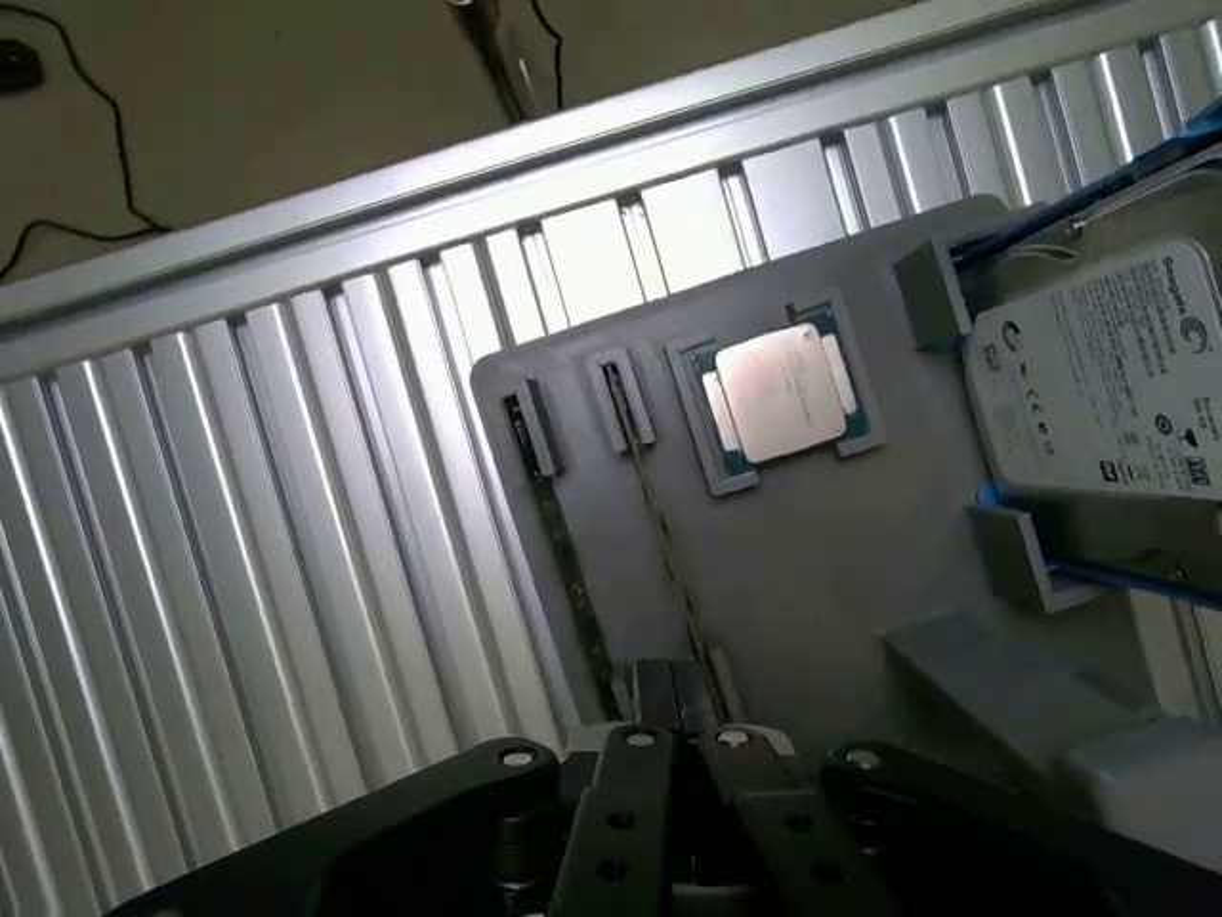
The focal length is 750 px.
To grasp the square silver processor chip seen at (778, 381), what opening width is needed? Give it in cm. approximately 3.9 cm
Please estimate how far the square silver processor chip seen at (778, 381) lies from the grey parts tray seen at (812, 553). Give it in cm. approximately 6.5 cm
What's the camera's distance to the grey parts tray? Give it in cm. approximately 27.7 cm
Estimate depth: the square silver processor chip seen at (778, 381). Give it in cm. approximately 26.3 cm
